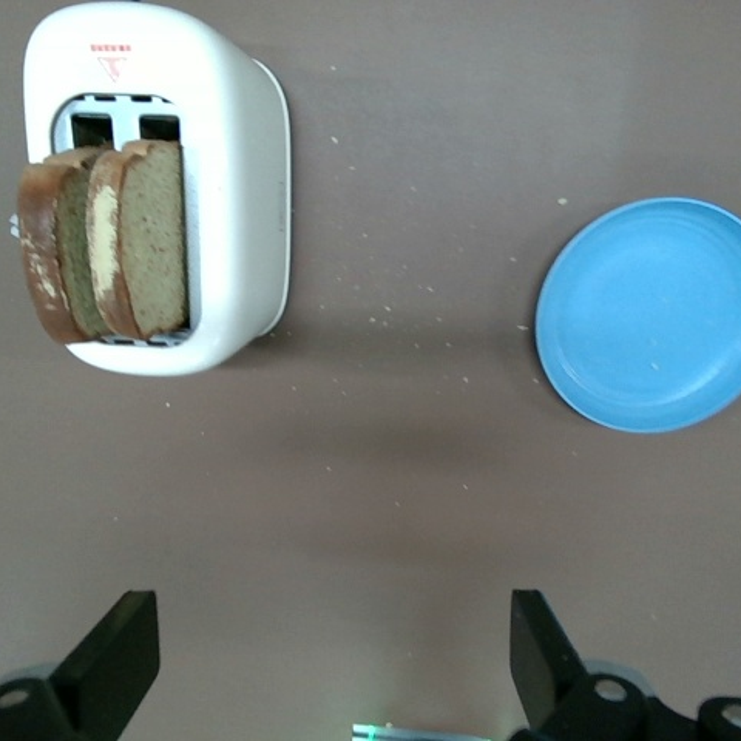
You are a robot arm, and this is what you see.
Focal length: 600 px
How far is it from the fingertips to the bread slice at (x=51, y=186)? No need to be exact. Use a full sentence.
The distance separating the bread slice at (x=51, y=186) from the fingertips is 258 millimetres.
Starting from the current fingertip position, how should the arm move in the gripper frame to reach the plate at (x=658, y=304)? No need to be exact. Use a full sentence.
The TCP reaches the plate after a tool-frame translation of 252 millimetres right, 93 millimetres up and 354 millimetres forward.
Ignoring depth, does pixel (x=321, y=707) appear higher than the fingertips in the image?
No.
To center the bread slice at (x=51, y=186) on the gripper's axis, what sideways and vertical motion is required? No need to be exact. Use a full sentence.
In the gripper's own frame, pointing the fingers straight at the bread slice at (x=51, y=186) calls for a shift of 153 millimetres left and 146 millimetres up.
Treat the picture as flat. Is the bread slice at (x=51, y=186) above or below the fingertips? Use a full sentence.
The bread slice at (x=51, y=186) appears above the fingertips in the picture.
